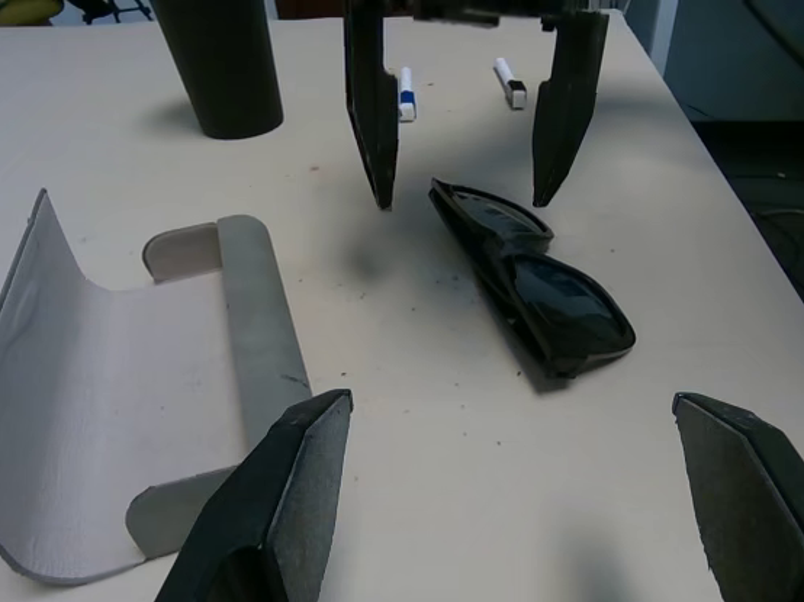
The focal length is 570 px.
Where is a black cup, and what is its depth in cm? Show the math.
Location: (218, 39)
Endpoints: (178, 73), (271, 56)
Size in pixels = √((271 − 178)² + (73 − 56)²) = 95 px
True size ≈ 6.1 cm
Depth = focal length × true size ÷ size in pixels = 570 × 6.1 ÷ 95 = 36.6 cm
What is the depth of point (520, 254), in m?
0.24
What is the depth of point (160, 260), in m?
0.26
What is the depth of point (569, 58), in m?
0.22
